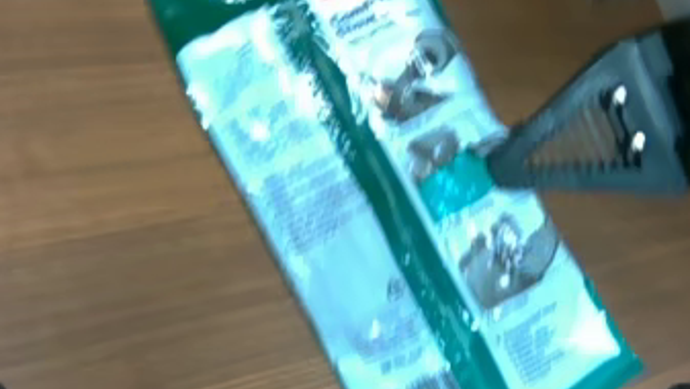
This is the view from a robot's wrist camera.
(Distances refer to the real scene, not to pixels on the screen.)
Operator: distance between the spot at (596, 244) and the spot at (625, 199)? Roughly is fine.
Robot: About 82mm apart.
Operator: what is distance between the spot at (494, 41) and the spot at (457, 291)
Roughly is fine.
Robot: I'd say 517mm.
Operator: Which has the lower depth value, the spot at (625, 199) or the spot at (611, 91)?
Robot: The nearer one is the spot at (611, 91).
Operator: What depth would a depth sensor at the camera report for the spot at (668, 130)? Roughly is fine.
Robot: Estimated at 265mm.
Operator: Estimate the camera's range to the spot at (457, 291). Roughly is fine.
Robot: It's 299mm away.
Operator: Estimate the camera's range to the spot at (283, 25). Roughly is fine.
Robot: I'd estimate 301mm.
